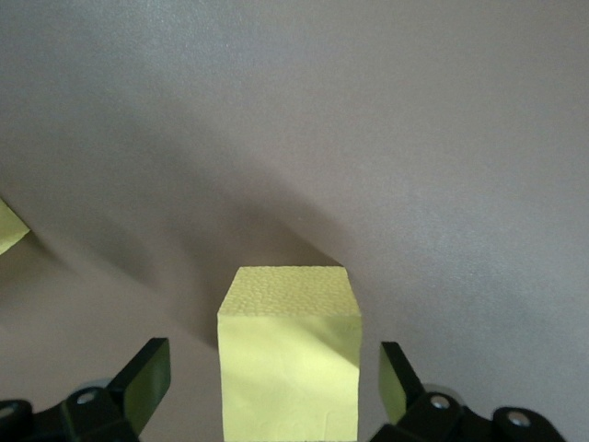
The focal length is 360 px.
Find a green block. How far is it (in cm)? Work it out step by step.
Position in the image: (291, 321)
Opposite edges: (220, 354), (359, 354)
Span in pixels = 359 - 220 = 139 px
Real span ~ 5.6 cm
Distance = focal length * real span / span in pixels = 360 * 5.6 / 139 = 14.5 cm
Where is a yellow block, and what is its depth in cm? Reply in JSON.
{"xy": [13, 229], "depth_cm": 19.0}
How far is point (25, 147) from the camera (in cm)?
18.7
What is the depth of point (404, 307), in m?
0.206
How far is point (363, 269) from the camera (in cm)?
20.1
